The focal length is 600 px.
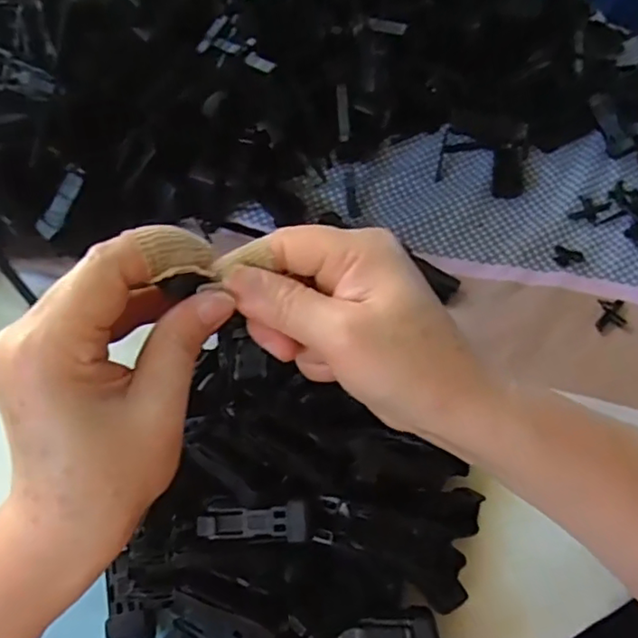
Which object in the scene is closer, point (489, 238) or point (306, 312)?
point (306, 312)

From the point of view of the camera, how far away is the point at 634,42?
0.506m

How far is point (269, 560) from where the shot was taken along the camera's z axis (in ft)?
0.840

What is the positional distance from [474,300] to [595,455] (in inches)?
6.04

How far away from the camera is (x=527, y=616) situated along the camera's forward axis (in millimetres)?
291

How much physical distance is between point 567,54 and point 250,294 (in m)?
0.342

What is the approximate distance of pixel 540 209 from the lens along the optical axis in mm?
415

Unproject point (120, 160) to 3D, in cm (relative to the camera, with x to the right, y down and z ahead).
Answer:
(-11.8, -9.5, 35.9)

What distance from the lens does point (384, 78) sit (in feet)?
1.244

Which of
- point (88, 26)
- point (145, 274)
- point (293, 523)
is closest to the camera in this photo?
point (145, 274)

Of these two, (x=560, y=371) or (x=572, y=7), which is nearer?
(x=560, y=371)

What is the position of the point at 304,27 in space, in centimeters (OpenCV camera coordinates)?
(-0.9, -17.9, 36.8)

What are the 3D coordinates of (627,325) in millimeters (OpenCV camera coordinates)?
(184, 4, 359)

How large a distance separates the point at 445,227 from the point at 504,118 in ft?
0.330

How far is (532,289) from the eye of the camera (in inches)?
14.77

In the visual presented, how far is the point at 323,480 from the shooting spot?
0.245 m

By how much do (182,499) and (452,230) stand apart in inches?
9.78

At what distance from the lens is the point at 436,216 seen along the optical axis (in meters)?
0.413

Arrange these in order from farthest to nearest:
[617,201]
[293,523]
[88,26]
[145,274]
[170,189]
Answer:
[617,201]
[170,189]
[88,26]
[293,523]
[145,274]

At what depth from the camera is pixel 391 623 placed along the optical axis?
257 millimetres

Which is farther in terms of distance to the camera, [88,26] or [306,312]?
[88,26]

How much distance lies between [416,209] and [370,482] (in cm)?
22.1

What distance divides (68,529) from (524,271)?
0.302m
